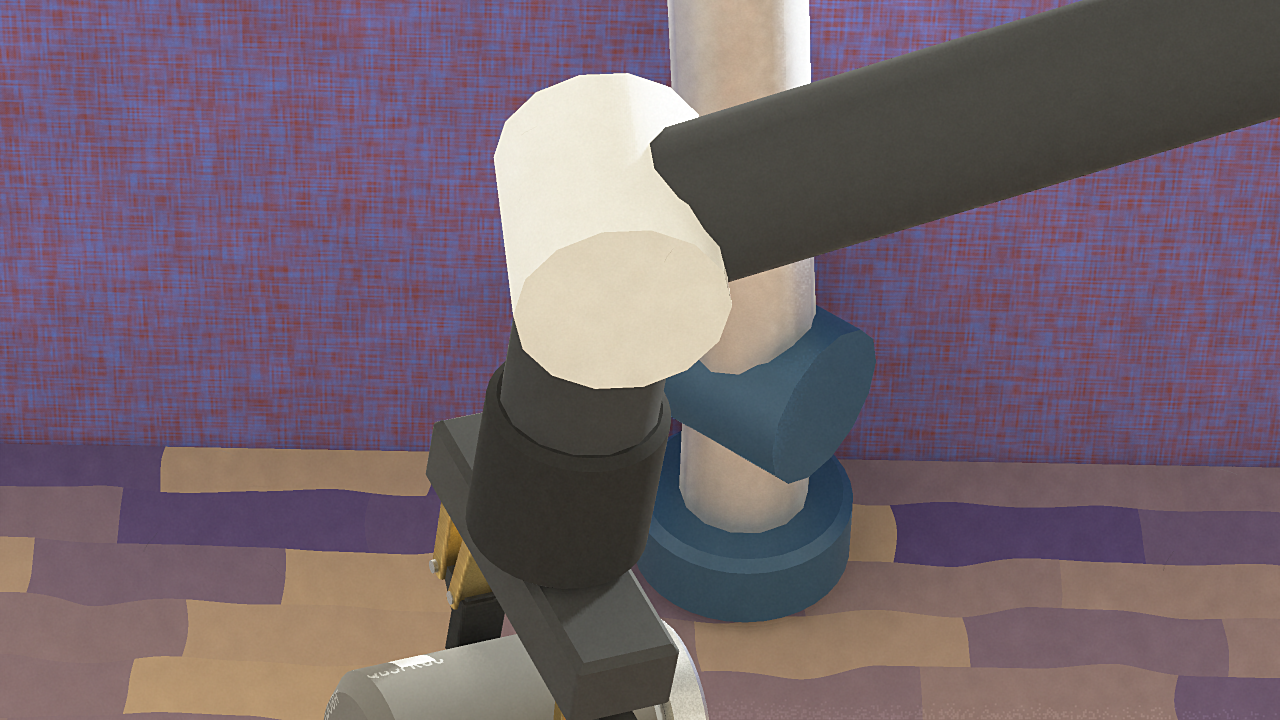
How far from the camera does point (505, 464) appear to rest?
1.785 meters

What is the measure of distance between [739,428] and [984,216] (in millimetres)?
134

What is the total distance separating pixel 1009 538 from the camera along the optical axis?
2297 mm

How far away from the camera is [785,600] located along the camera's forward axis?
225.0 centimetres

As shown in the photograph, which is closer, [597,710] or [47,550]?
[597,710]

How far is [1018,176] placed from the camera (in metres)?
1.714

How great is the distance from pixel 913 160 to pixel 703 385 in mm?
492

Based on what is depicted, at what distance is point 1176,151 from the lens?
2.215 meters

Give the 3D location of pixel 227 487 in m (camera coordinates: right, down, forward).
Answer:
(-0.164, 0.051, 2.305)

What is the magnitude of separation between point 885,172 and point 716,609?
563 millimetres

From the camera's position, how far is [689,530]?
224.6cm

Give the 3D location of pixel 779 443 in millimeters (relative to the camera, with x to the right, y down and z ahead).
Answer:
(52, 31, 2185)

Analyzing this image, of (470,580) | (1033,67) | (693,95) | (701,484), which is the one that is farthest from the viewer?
(701,484)

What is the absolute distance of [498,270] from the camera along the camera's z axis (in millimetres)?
2258

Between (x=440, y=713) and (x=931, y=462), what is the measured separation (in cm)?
51.0

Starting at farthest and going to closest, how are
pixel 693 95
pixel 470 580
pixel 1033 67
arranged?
pixel 693 95 > pixel 470 580 > pixel 1033 67

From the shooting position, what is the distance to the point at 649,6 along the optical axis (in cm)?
216.5

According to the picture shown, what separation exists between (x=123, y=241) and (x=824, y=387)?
0.918 feet

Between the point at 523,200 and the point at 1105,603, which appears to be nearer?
the point at 523,200

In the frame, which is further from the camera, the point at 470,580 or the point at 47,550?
the point at 47,550

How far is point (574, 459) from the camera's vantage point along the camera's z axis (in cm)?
177.4

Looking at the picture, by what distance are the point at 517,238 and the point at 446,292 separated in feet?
1.780

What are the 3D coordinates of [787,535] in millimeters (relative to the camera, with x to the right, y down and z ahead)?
(57, 68, 2245)
